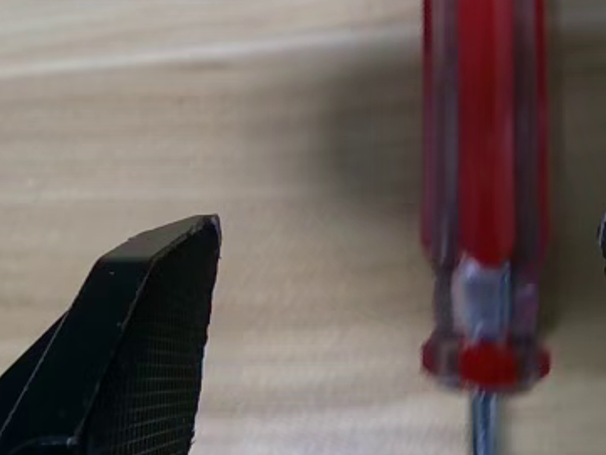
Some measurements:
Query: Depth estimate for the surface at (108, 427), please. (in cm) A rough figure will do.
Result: 7 cm or so.
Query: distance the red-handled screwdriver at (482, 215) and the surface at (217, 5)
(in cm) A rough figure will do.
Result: About 9 cm, straight-line.
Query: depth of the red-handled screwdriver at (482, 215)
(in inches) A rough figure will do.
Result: Approximately 5 in.
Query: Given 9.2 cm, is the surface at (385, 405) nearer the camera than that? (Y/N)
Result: N
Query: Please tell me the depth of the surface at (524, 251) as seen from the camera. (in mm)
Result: Its depth is about 125 mm.
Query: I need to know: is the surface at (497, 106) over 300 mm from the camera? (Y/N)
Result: N
